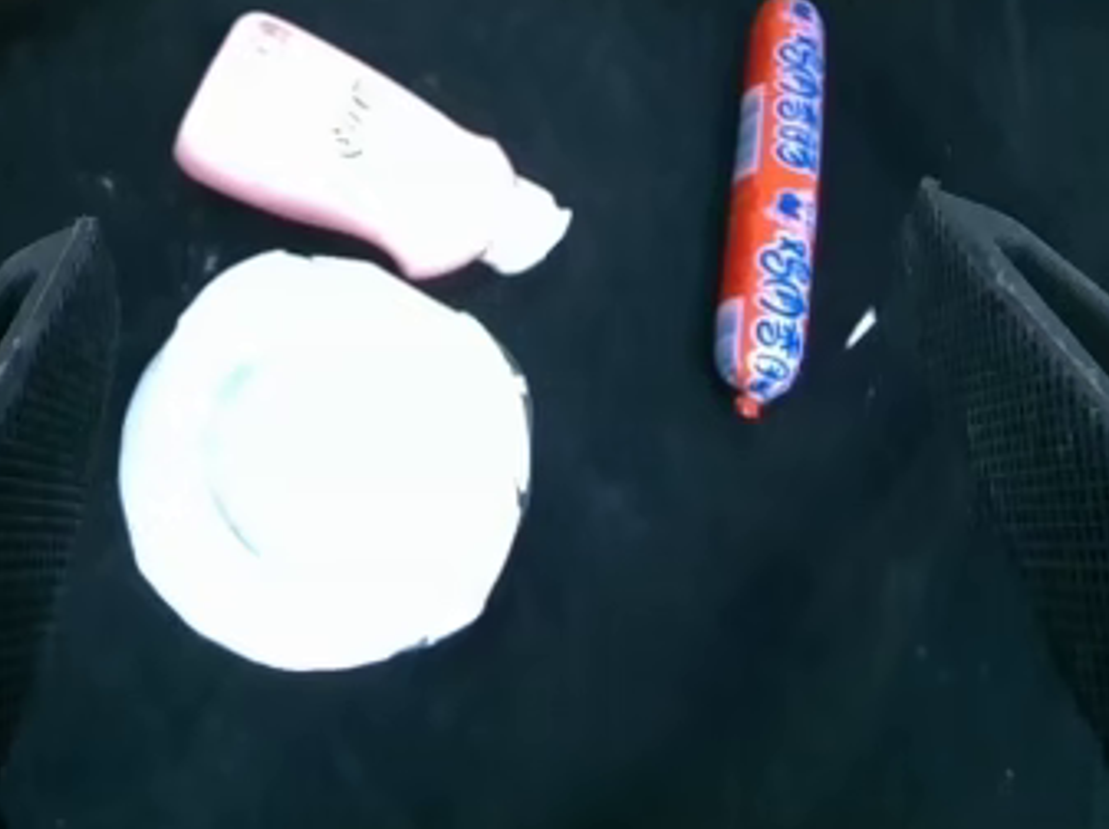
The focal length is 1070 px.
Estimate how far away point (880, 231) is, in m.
0.401
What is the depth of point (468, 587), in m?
0.256
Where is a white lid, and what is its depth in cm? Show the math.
Location: (327, 462)
Edge pixels: (142, 377), (504, 558)
Apparent size = sqrt((504 - 142)^2 + (558 - 377)^2) = 405 px
True size ≈ 9.9 cm
Distance from the camera = focal length * true size / apparent size = 1070 * 9.9 / 405 = 26.2 cm
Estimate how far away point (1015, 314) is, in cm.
9.8
